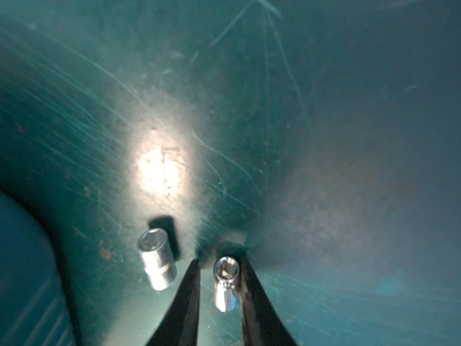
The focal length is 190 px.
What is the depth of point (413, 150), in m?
0.063
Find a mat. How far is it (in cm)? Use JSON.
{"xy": [328, 120], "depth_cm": 6.1}
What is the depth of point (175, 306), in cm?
7.0
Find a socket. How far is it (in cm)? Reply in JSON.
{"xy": [226, 283], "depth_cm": 8.5}
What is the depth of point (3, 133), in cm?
7.2
